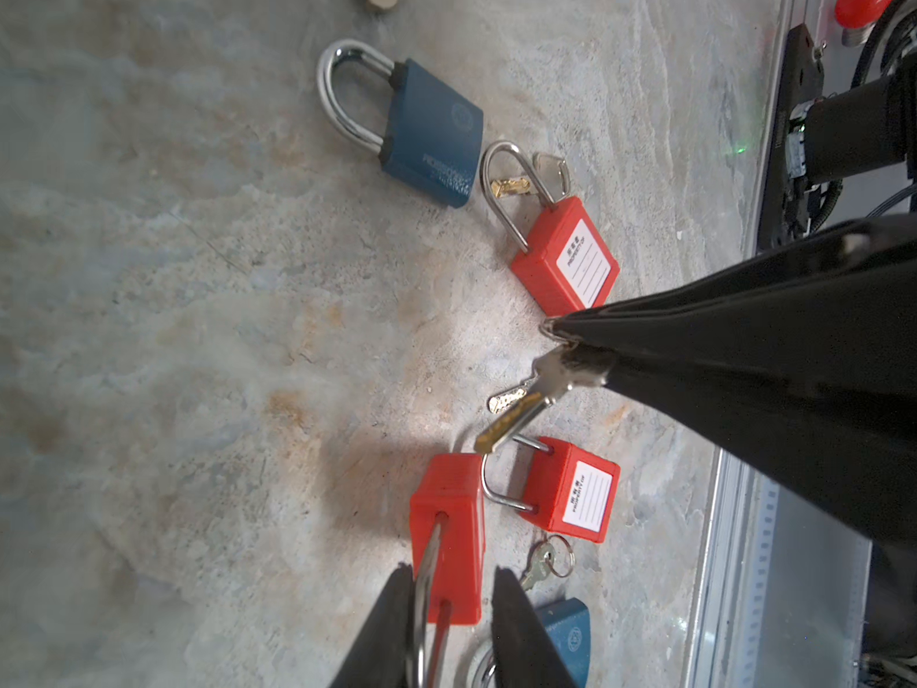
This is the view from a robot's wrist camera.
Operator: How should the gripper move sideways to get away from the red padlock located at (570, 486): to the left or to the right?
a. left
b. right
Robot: a.
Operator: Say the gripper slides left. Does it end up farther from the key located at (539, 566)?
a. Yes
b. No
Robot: a.
